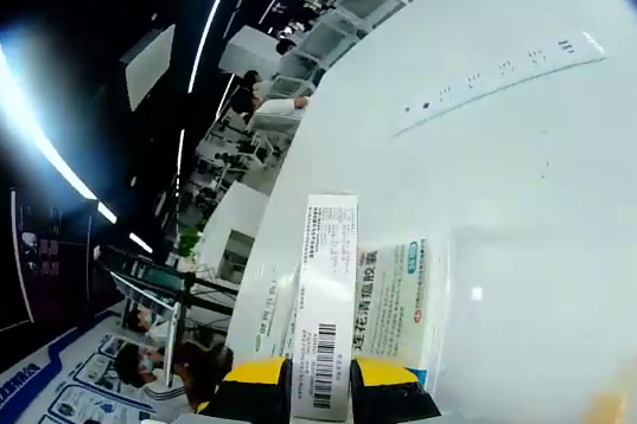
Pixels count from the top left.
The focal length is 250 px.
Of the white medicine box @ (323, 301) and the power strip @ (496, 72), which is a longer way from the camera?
power strip
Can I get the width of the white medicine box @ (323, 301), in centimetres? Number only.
2.7
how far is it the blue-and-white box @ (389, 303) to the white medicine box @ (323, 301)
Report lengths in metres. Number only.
0.069
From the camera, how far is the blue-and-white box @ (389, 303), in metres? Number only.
0.165
